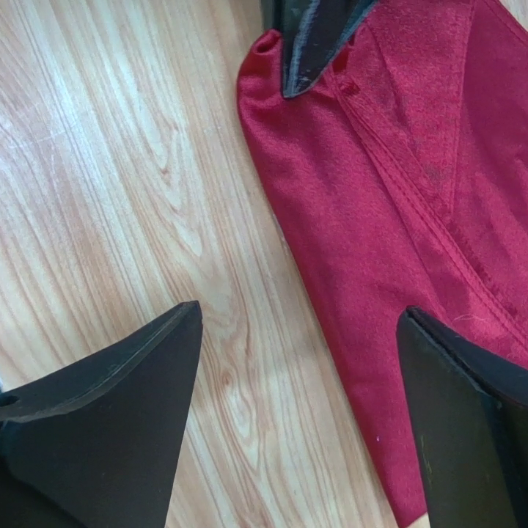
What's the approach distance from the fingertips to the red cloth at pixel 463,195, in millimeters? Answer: The red cloth at pixel 463,195 is 99 mm ahead.
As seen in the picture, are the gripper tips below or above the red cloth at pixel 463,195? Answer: In the picture, the gripper tips are below the red cloth at pixel 463,195.
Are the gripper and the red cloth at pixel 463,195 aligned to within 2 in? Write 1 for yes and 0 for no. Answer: 0
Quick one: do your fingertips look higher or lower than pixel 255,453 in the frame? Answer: In the frame, the fingertips appear higher than pixel 255,453.
